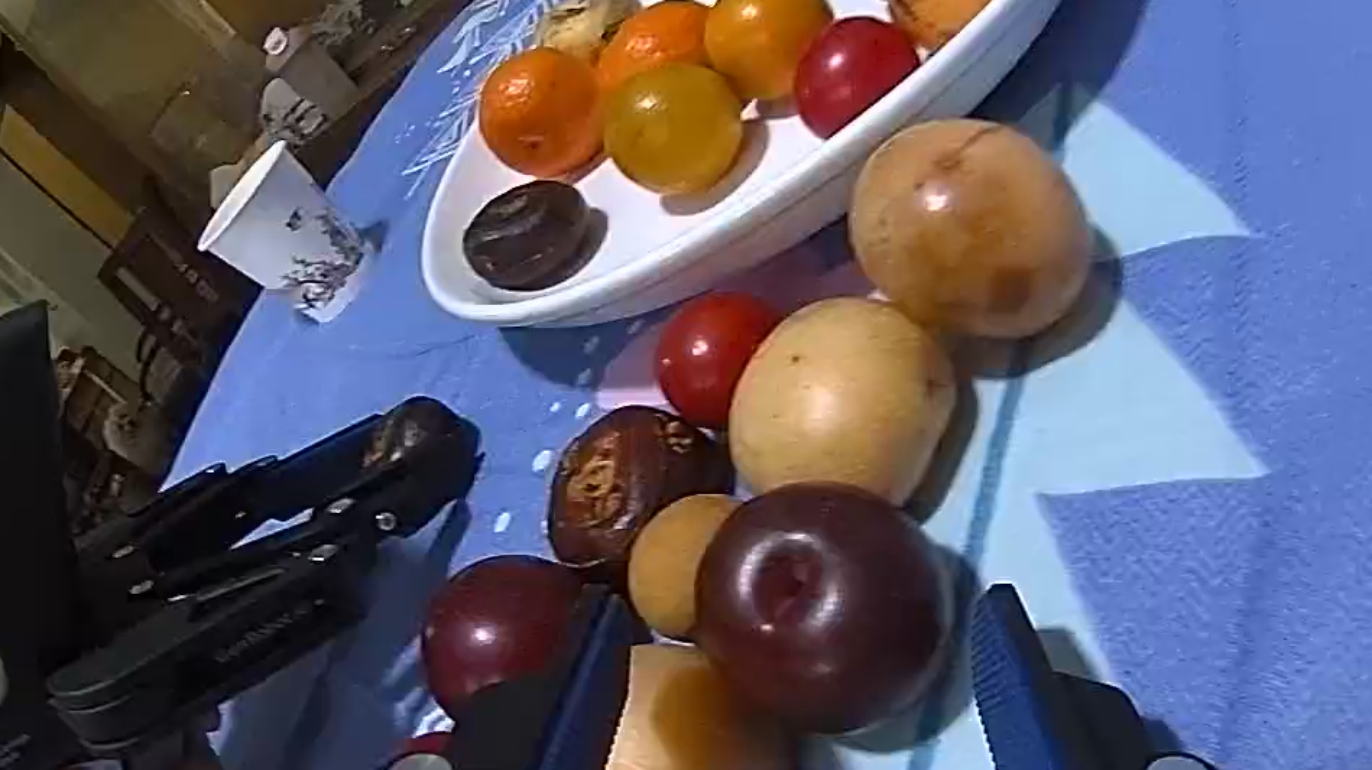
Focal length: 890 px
Tell me how wide the dark round fruit @ column 817, row 594 is. It measures about 3.8 cm.
Of the two, the dark round fruit @ column 817, row 594 and the paper cup @ column 272, row 228, which is closest to the camera? The dark round fruit is closer.
